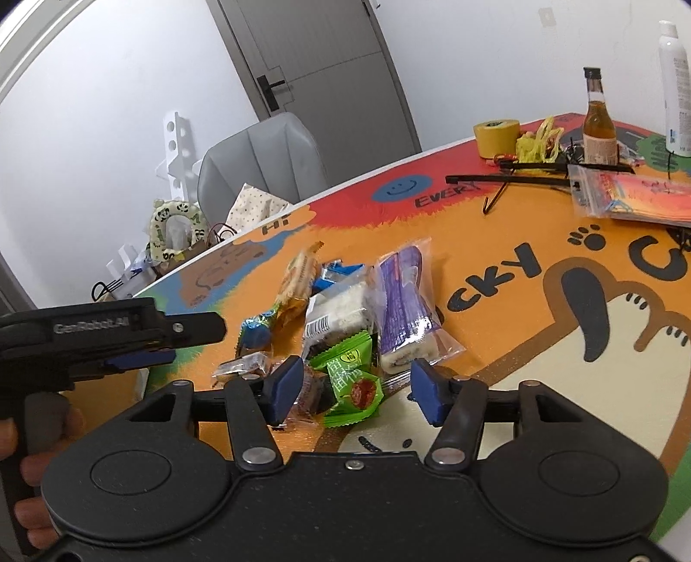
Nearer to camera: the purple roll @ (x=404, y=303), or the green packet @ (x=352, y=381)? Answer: green packet
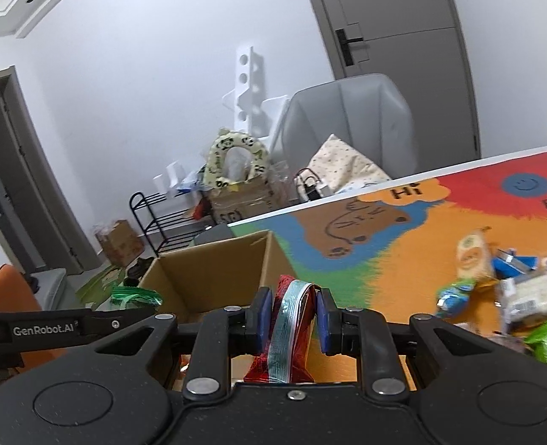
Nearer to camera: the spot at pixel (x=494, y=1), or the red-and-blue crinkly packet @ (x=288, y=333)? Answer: red-and-blue crinkly packet @ (x=288, y=333)
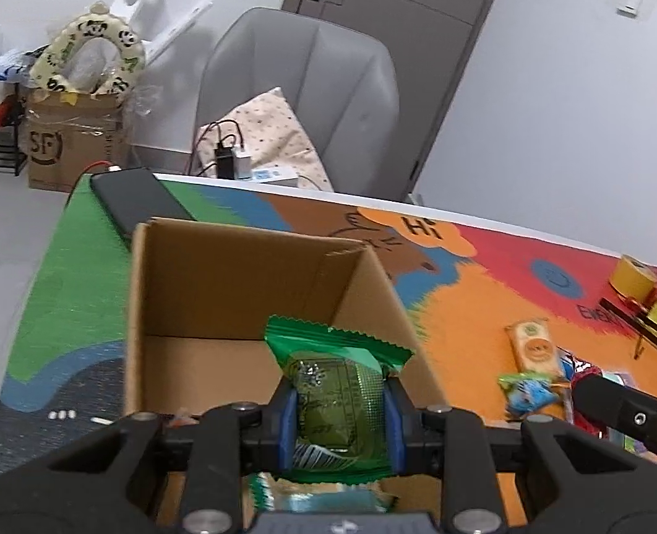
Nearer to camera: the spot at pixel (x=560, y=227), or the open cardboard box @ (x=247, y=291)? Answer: open cardboard box @ (x=247, y=291)
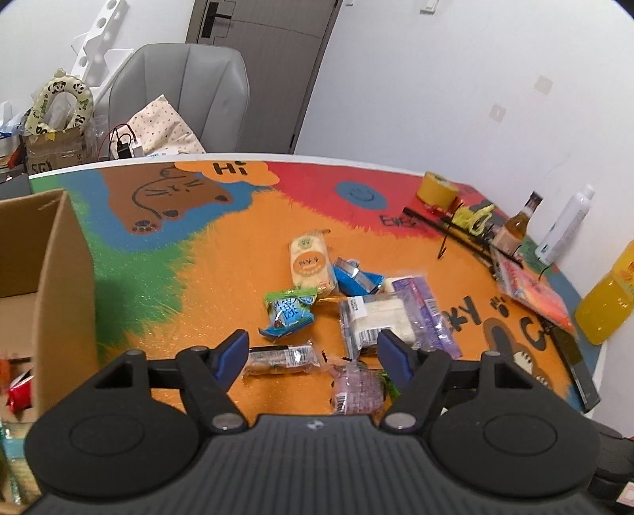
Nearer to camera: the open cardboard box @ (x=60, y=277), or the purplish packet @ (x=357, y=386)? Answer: open cardboard box
